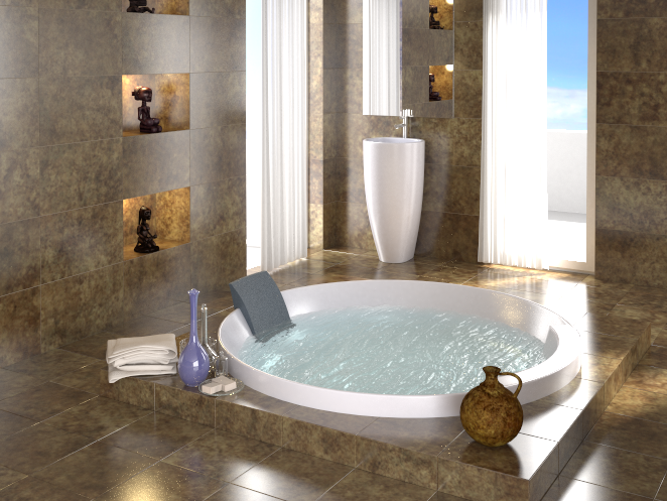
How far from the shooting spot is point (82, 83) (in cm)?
462

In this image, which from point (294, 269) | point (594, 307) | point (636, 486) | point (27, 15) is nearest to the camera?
point (636, 486)

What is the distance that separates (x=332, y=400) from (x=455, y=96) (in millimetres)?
3337

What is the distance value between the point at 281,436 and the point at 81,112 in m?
2.11

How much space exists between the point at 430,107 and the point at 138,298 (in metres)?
2.61

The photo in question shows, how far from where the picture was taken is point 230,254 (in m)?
5.97

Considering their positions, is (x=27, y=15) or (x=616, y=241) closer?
(x=27, y=15)

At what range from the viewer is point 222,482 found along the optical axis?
3380 mm

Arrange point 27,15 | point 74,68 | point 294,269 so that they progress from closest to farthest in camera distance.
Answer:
point 27,15 → point 74,68 → point 294,269

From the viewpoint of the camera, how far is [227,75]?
568cm

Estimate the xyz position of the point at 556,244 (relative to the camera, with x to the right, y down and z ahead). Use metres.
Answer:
(1.84, -0.06, 7.31)

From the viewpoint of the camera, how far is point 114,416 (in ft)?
12.9

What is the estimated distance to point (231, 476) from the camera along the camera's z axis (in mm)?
3423

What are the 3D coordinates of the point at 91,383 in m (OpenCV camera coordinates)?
(-1.14, 0.61, 4.30)

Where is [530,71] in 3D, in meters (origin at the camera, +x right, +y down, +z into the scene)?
(1.39, -1.25, 6.02)

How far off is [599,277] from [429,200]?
1344 millimetres

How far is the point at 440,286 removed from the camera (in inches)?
205

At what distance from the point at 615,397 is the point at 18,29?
333 centimetres

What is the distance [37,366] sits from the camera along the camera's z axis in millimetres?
4517

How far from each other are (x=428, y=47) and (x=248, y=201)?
6.39 feet

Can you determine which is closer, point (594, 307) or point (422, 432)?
point (422, 432)

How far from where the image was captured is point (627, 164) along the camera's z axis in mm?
5845
